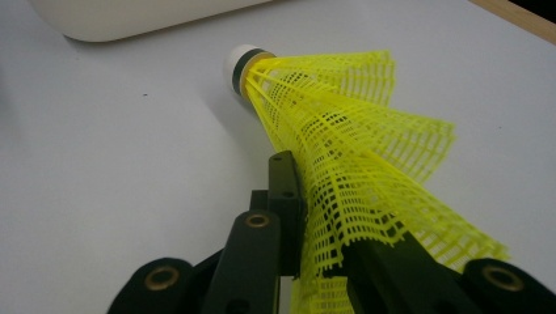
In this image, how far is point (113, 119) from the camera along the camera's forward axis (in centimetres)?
14.8

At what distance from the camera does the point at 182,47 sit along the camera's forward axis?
7.32 inches

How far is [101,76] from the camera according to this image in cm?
16.5

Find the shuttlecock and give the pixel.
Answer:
[357, 162]

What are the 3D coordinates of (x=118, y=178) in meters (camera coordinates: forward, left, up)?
(0.129, 0.072, -0.009)

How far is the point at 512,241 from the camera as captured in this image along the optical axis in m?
0.13

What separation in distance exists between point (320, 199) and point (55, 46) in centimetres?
19.6

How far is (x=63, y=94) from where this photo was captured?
0.506 feet

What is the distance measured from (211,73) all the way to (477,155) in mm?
160

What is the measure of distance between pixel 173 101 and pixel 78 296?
10.1 centimetres

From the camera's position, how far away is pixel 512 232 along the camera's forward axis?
131 mm

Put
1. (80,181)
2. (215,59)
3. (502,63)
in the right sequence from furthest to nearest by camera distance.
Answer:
(502,63) → (215,59) → (80,181)

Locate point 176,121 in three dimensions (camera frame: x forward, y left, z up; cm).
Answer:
(15.1, 5.3, 2.0)

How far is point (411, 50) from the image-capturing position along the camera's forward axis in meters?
0.21

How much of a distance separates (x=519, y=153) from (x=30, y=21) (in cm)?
31.2

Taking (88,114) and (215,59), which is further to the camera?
(215,59)

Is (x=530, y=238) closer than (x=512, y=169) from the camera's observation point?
Yes

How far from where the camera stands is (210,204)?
12.6 centimetres
